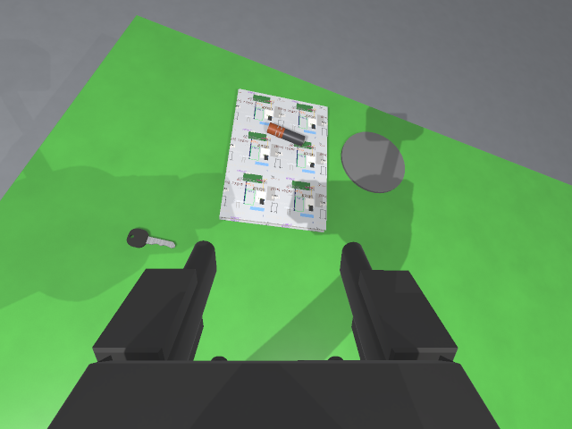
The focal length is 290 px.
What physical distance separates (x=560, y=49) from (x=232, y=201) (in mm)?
2580

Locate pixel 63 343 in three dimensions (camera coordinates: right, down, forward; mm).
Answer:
(-211, 122, 278)

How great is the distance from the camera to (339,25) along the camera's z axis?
1500 mm

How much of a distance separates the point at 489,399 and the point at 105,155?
1.759 feet

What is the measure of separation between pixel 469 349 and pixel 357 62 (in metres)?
1.413

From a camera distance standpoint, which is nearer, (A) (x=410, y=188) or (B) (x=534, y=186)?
(A) (x=410, y=188)

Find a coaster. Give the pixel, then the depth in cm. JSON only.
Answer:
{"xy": [373, 162], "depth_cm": 42.4}

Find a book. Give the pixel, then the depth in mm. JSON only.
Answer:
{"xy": [276, 164], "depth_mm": 381}

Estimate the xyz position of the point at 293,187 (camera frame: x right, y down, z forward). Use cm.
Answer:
(1.0, -3.5, 37.5)

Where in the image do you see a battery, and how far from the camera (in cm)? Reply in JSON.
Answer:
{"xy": [286, 134], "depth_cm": 38.5}

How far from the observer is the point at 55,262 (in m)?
0.300

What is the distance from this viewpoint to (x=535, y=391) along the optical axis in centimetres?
36.2

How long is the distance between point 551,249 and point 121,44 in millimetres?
693

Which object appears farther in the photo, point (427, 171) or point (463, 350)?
point (427, 171)

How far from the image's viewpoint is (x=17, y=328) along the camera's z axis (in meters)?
0.275

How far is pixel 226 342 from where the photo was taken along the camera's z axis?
0.308 meters

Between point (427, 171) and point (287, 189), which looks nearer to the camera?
point (287, 189)

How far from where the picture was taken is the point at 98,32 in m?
1.178

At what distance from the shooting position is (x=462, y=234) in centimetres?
41.9

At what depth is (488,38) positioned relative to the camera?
5.716 ft

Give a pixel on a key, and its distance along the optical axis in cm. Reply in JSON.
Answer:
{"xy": [145, 239], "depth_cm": 32.3}
